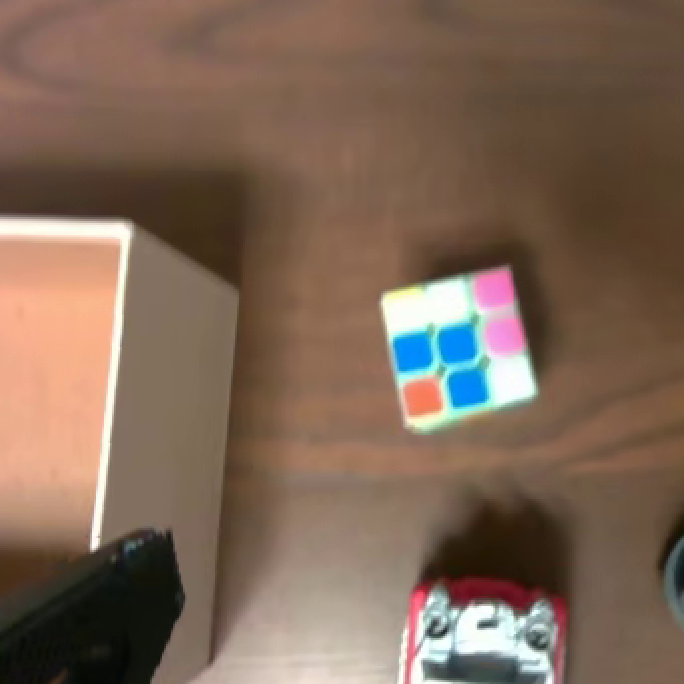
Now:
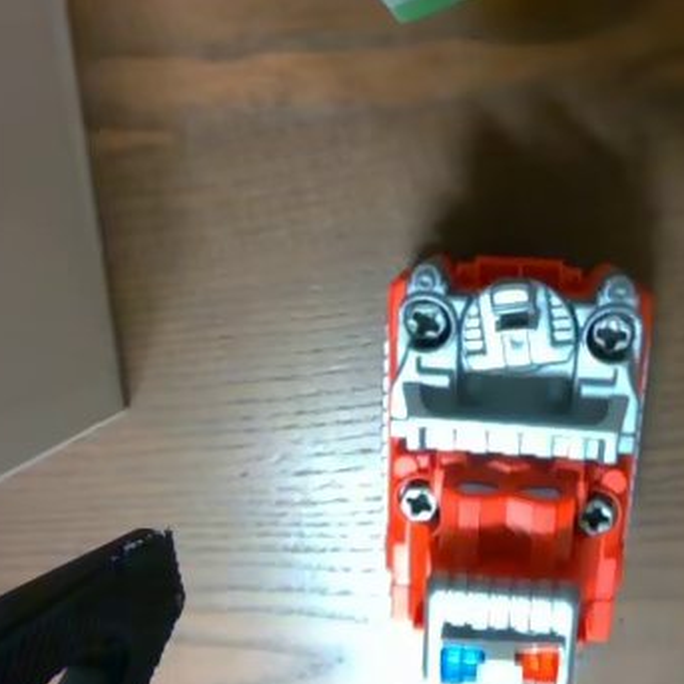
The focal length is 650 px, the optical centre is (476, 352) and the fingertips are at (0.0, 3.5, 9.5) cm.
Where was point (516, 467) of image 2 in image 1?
out of view
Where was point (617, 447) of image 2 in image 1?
out of view
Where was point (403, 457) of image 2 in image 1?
out of view
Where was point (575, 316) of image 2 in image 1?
[519, 622]
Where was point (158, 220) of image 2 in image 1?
[259, 537]
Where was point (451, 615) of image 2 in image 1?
out of view
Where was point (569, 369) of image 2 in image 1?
[515, 654]
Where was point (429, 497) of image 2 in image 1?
out of view
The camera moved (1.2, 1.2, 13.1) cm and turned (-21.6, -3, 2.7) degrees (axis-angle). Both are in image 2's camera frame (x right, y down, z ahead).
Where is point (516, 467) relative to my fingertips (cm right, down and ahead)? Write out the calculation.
Same point in image 1: out of view, so can't triangulate
Estimated depth ≈ 14.2 cm
Right of the camera = (x - centre x) × depth / focal length = (516 - 476) × 14.2 / 650 = 0.9 cm
Down from the camera = (y - centre y) × depth / focal length = (467 - 352) × 14.2 / 650 = 2.5 cm
Offset = (right, down, depth) - fingertips = (0.9, 2.5, 14.2) - (0.0, 3.5, 9.5) = (0.9, -1.0, 4.7) cm
Between the fingers? no
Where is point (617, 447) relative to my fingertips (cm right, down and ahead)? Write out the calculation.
Same point in image 1: out of view, so can't triangulate
Estimated depth ≈ 14.0 cm
Right of the camera = (x - centre x) × depth / focal length = (617 - 476) × 14.0 / 650 = 3.0 cm
Down from the camera = (y - centre y) × depth / focal length = (447 - 352) × 14.0 / 650 = 2.0 cm
Offset = (right, down, depth) - fingertips = (3.0, 2.0, 14.0) - (0.0, 3.5, 9.5) = (3.0, -1.5, 4.5) cm
Between the fingers? no
